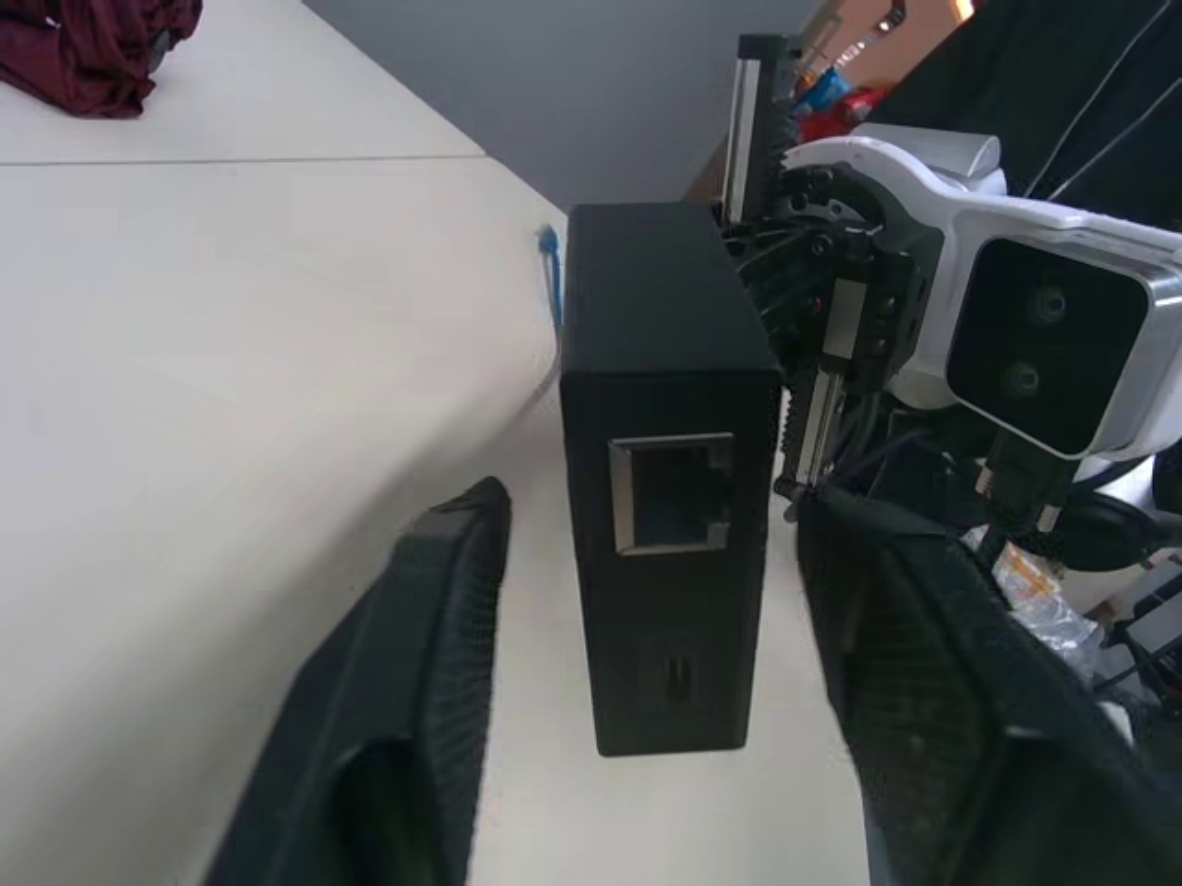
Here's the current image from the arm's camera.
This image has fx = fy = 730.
What's the actual width across the box? Reply in plain English. To grasp the box, the gripper must open about 2.4cm.
What is the true length of the box, not its size in pixels? Reply in plain English. Physically, the box is about 8.8cm in length.
Range to the box? Reply in plain English. The z-distance from the camera to the box is 8.7cm.
